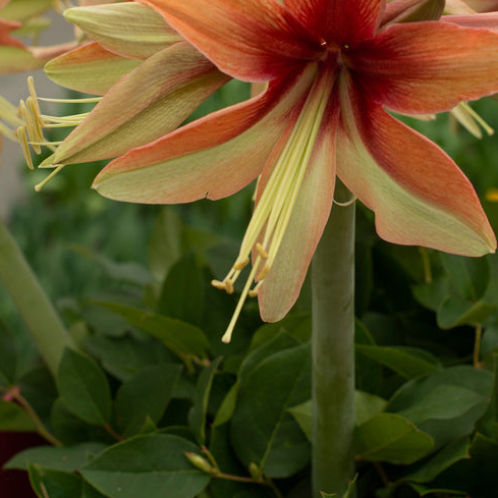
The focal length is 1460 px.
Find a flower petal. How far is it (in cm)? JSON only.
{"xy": [206, 152], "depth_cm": 47.5}
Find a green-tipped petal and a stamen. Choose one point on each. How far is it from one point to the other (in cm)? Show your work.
Green-tipped petal: at (143, 106), depth ~ 48.1 cm
Stamen: at (279, 197), depth ~ 47.8 cm
Offset across the image ~ 5.4 cm
Depth offset = 48.1 - 47.8 = 0.3 cm
Distance = sqrt(offset across the image**2 + depth offset**2) = sqrt(5.4**2 + 0.3**2) = 5.4 cm
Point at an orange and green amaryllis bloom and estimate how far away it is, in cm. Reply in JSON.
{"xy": [319, 92], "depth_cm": 49.0}
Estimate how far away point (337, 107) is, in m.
0.493
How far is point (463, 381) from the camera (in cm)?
61.1
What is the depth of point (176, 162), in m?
0.473
